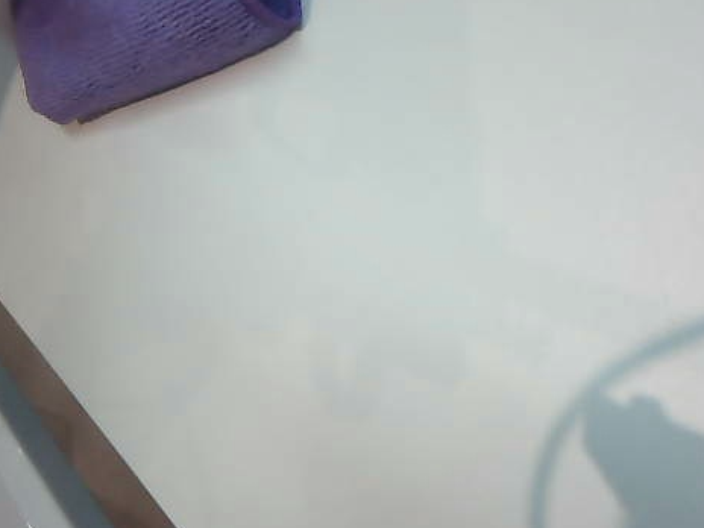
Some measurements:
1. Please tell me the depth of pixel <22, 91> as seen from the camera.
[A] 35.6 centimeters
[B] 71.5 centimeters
[A]
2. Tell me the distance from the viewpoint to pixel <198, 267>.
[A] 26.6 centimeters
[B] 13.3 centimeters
[A]
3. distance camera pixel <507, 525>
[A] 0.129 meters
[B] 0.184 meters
[B]
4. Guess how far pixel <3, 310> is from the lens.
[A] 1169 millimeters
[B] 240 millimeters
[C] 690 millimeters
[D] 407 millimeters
[D]
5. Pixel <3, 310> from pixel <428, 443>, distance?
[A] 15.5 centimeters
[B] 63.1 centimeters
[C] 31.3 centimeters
[C]
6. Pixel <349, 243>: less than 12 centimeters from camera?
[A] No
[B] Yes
[A]
